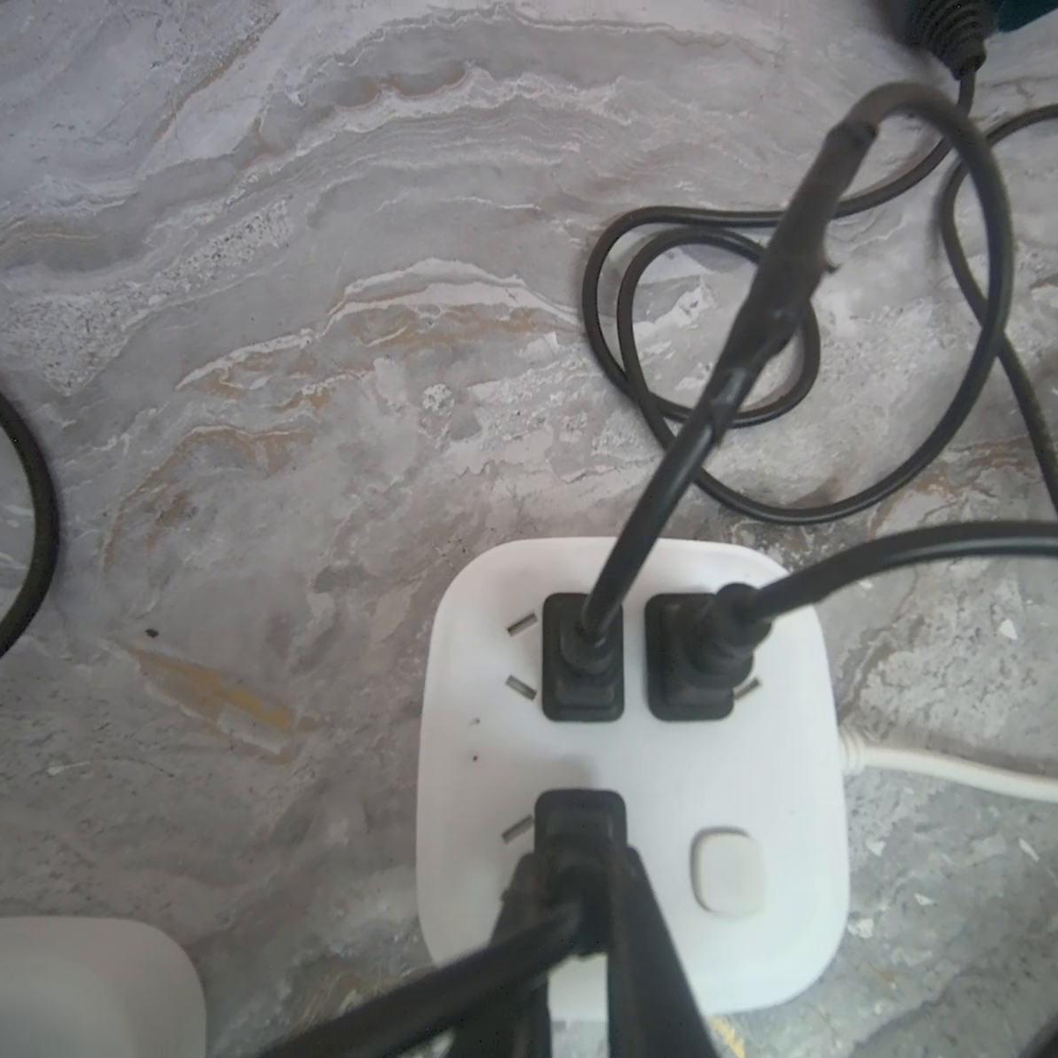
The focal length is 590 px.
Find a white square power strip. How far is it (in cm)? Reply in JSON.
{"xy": [732, 787], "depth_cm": 13.1}
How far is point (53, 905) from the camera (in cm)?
13.9
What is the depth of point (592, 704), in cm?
12.0
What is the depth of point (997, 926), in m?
0.157
